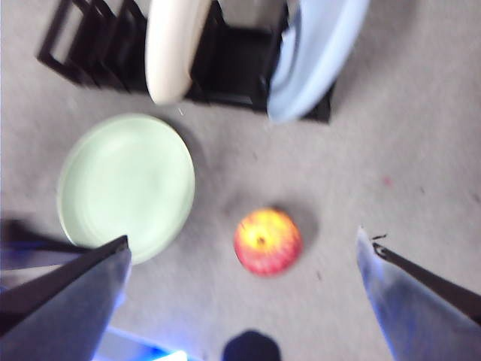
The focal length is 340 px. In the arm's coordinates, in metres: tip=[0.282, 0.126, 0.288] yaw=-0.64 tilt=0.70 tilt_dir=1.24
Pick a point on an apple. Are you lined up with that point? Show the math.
Apple: pixel (268, 242)
Going straight down, the gripper lands at: (301, 269)
Offset right in the image ≈ -0.028 m
Offset up in the image ≈ 0.024 m
Image right, in the arm's axes = (cos(yaw), sin(yaw)) = (cos(-0.64), sin(-0.64)) = (0.802, -0.597)
Image up, in the arm's axes = (-sin(yaw), cos(yaw)) = (0.597, 0.802)
Move = offset right × image right + offset up × image up = -0.028 × (0.802, -0.597) + 0.024 × (0.597, 0.802) = (-0.008, 0.036) m
Goal = tip + move = (0.282, 0.126) + (-0.008, 0.036) = (0.274, 0.162) m
Distance to move = √((-0.008)² + 0.036²) = 0.037 m
Lined up (within 0.02 m)? 0.037 ≥ 0.02, so no
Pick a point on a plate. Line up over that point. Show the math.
Plate: pixel (126, 184)
Going straight down, the gripper lands at: (301, 269)
Offset right in the image ≈ -0.237 m
Offset up in the image ≈ 0.112 m
Image right, in the arm's axes = (cos(yaw), sin(yaw)) = (cos(-0.64), sin(-0.64)) = (0.802, -0.597)
Image up, in the arm's axes = (-sin(yaw), cos(yaw)) = (0.597, 0.802)
Move = offset right × image right + offset up × image up = -0.237 × (0.802, -0.597) + 0.112 × (0.597, 0.802) = (-0.123, 0.231) m
Goal = tip + move = (0.282, 0.126) + (-0.123, 0.231) = (0.159, 0.357) m
Distance to move = √((-0.123)² + 0.231²) = 0.262 m
Lined up before moving (within 0.02 m)? 0.262 ≥ 0.02, so no
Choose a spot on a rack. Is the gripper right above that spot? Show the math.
Rack: pixel (226, 68)
Going straight down, the gripper lands at: (301, 269)
Offset right in the image ≈ -0.091 m
Offset up in the image ≈ 0.264 m
Image right, in the arm's axes = (cos(yaw), sin(yaw)) = (cos(-0.64), sin(-0.64)) = (0.802, -0.597)
Image up, in the arm's axes = (-sin(yaw), cos(yaw)) = (0.597, 0.802)
Move = offset right × image right + offset up × image up = -0.091 × (0.802, -0.597) + 0.264 × (0.597, 0.802) = (0.085, 0.266) m
Goal = tip + move = (0.282, 0.126) + (0.085, 0.266) = (0.367, 0.392) m
Distance to move = √(0.085² + 0.266²) = 0.279 m
Lined up (within 0.02 m)? 0.279 ≥ 0.02, so no
